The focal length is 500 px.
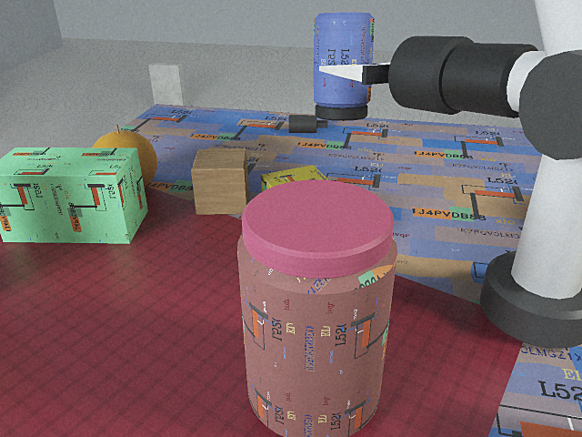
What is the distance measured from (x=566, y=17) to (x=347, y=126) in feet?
1.552

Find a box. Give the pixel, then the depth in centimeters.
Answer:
(71, 195), 45.9 centimeters

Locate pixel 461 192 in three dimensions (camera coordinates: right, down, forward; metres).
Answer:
(0.194, -0.030, 0.572)

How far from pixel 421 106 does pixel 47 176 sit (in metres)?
0.350

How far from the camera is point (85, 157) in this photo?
48.1 centimetres

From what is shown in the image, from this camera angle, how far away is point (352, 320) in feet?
0.812

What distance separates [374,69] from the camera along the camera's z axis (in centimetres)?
47.8

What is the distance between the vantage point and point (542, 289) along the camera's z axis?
357 mm

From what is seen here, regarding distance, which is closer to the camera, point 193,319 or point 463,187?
point 193,319

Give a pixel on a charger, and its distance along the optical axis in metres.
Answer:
(305, 124), 0.719 metres

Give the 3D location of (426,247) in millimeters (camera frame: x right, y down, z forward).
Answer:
(129, 27, 477)

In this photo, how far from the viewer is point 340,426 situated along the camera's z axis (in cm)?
28.7

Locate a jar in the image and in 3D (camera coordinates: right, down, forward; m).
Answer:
(316, 305), at (0.012, 0.041, 0.239)

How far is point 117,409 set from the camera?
32.1cm

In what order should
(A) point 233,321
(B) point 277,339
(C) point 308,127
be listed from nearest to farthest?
1. (B) point 277,339
2. (A) point 233,321
3. (C) point 308,127

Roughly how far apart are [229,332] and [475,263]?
9.07 inches

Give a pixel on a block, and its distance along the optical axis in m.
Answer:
(220, 181), 0.511 m

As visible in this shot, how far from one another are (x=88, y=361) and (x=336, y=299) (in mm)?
213

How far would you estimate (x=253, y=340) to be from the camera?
10.82 inches

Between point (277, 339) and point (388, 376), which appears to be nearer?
point (277, 339)

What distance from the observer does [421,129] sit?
74.3cm
